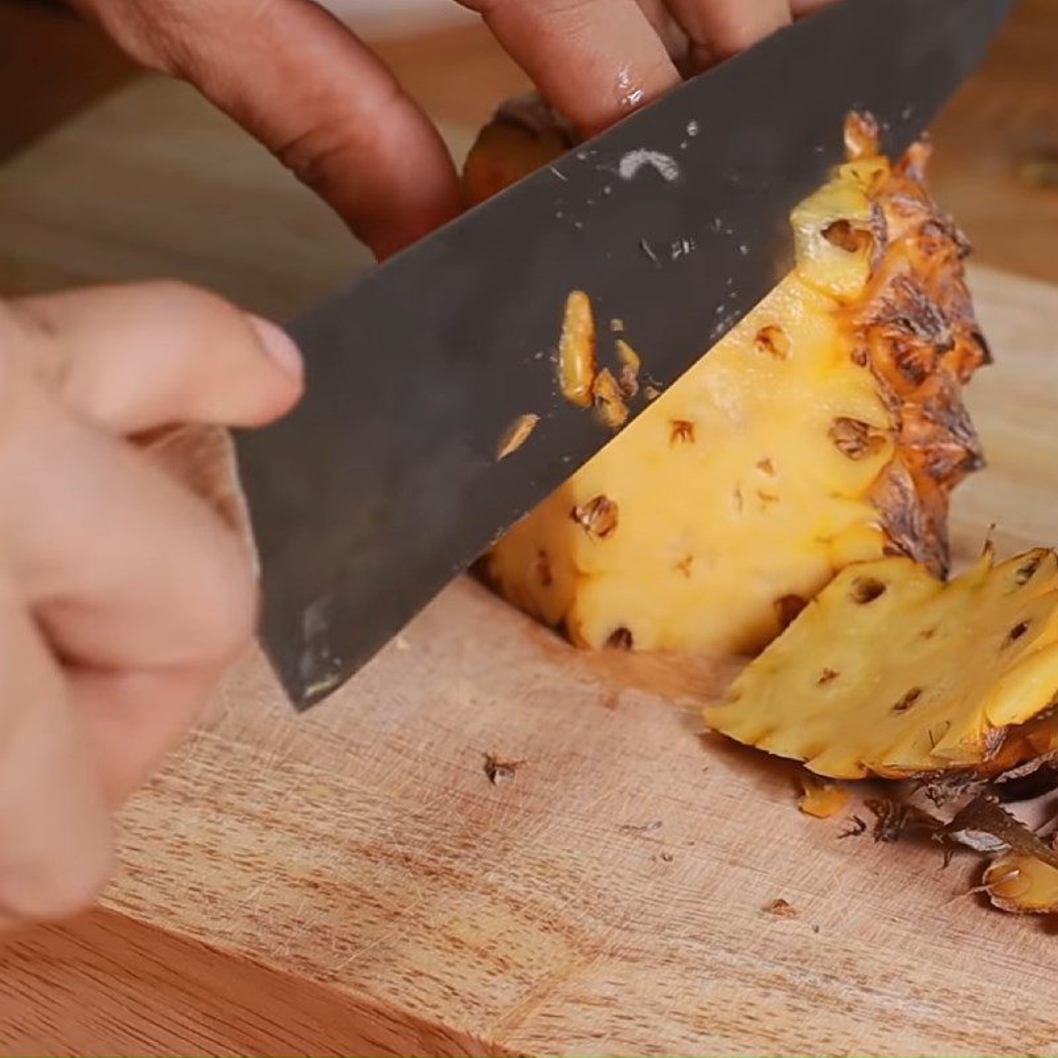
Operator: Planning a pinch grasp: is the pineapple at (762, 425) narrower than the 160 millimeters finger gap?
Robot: yes
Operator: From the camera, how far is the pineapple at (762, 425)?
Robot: 499 millimeters
